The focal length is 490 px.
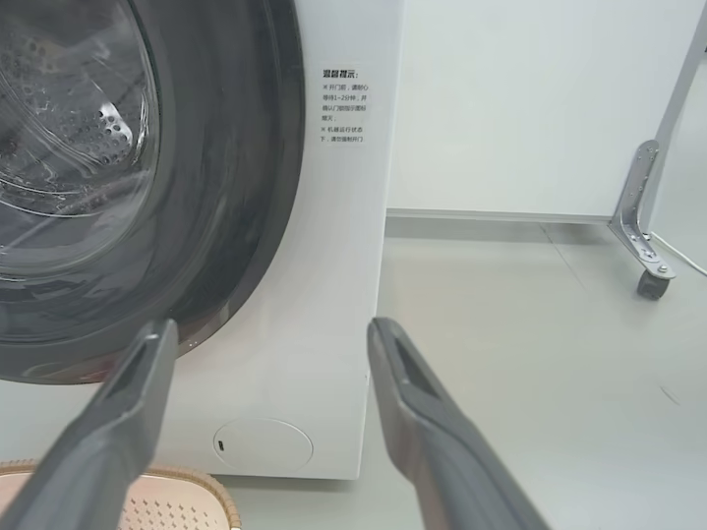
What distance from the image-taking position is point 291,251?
1.301 feet

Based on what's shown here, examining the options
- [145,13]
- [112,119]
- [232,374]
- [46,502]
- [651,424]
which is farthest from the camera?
[651,424]

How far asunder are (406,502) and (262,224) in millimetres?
403

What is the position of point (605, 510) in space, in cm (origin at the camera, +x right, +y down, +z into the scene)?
(29.6, 29.0, 58.1)

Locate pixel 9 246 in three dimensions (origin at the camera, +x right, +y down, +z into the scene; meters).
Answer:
(-0.297, -0.018, 0.392)

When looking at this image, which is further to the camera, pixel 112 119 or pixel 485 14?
pixel 485 14

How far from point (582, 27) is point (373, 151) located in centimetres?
70.3

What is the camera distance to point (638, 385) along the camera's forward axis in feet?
2.530

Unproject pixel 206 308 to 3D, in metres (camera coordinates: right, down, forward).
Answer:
(-0.117, 0.034, 0.380)

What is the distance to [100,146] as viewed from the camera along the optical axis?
0.379m

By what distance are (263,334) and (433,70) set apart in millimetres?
640

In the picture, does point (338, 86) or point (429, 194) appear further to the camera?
point (429, 194)

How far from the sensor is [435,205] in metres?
1.029

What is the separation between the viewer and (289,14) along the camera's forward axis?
0.963ft

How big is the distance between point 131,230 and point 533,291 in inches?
32.00

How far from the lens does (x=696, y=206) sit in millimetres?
1336

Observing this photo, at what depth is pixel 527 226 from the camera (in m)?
1.228

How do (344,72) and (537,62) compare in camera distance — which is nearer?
(344,72)

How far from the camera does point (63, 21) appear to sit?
0.331m

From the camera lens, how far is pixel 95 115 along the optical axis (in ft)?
1.211

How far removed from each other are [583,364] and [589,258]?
1.206ft

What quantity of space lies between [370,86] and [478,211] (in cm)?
75.5

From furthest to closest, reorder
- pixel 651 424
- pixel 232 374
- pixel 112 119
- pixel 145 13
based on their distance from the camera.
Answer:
pixel 651 424, pixel 232 374, pixel 112 119, pixel 145 13
